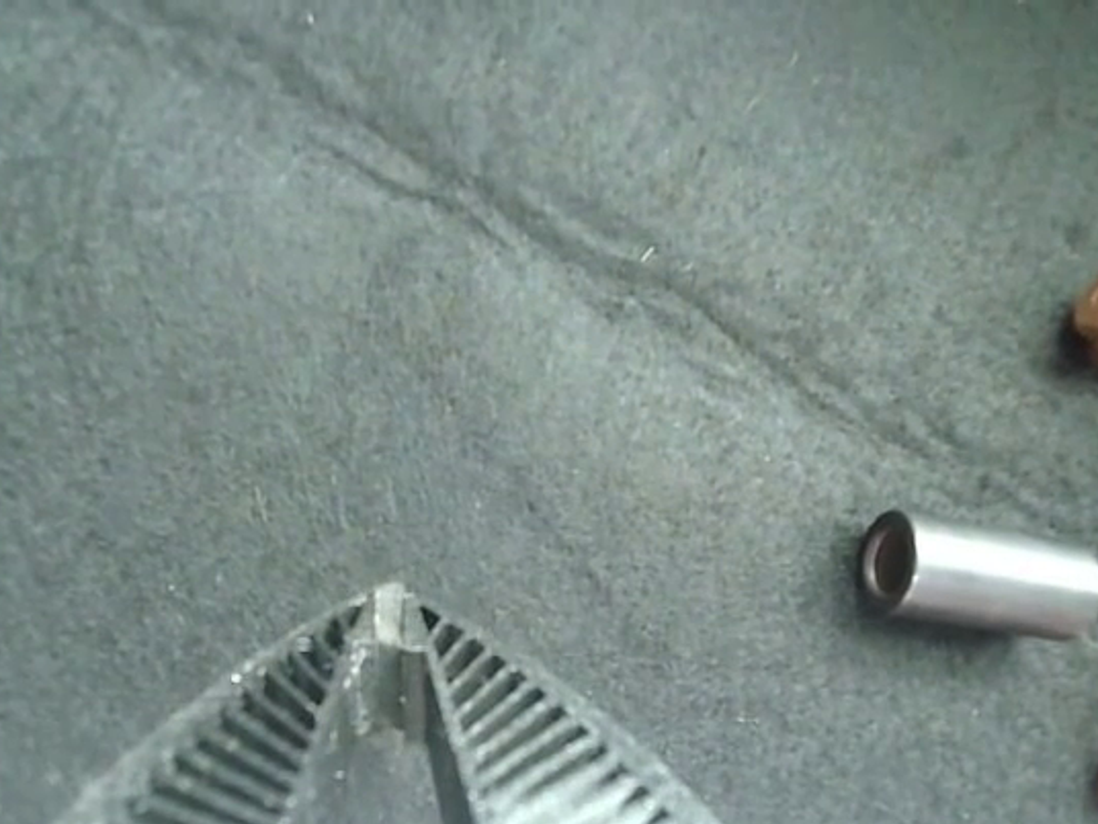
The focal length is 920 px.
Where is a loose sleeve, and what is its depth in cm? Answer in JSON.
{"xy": [982, 577], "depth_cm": 14.8}
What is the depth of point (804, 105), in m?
0.174
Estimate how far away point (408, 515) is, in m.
0.151
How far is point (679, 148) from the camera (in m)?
0.169
